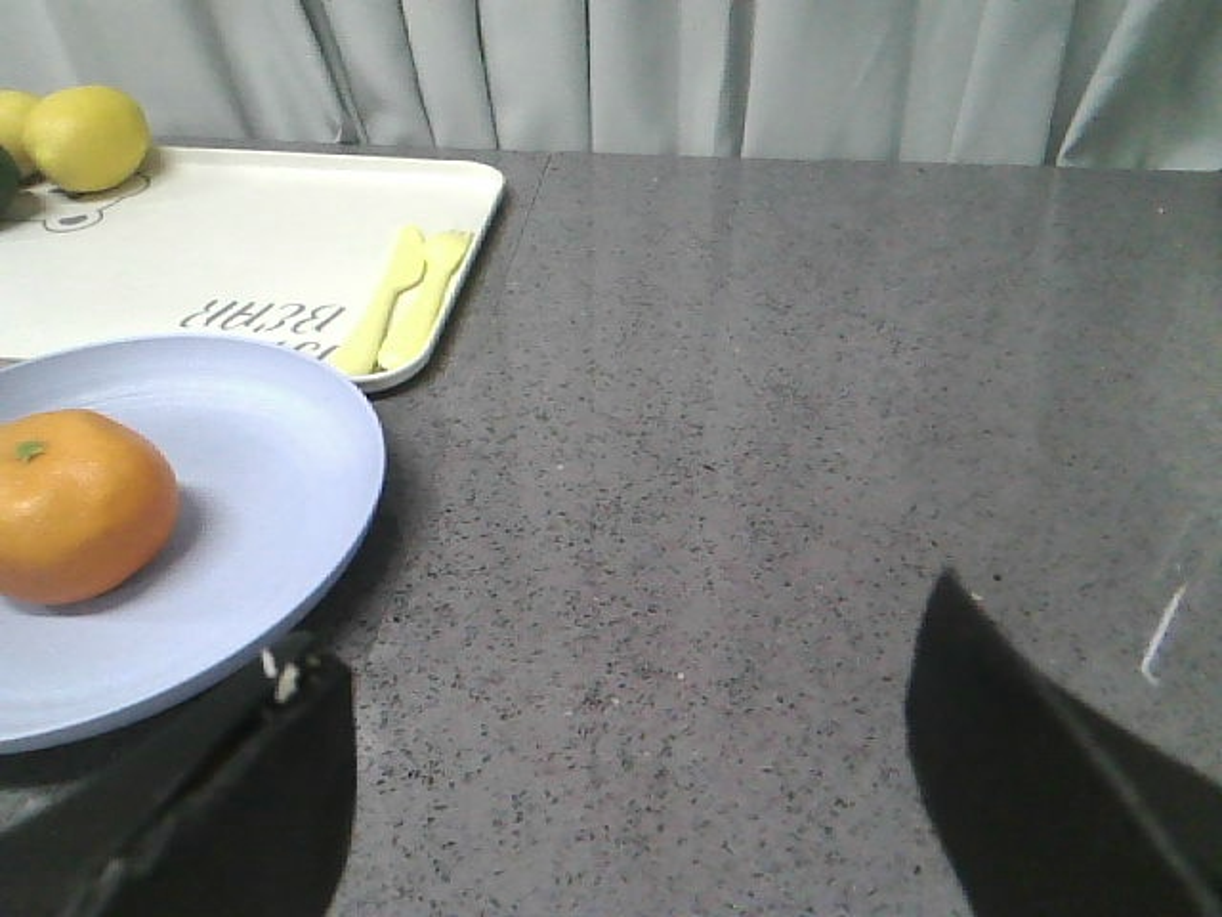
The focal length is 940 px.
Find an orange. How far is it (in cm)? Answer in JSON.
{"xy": [77, 507], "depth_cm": 33.5}
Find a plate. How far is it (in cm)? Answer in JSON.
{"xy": [268, 480], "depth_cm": 41.4}
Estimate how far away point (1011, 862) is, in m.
0.090
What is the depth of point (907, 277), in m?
0.561
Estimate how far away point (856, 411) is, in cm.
45.8
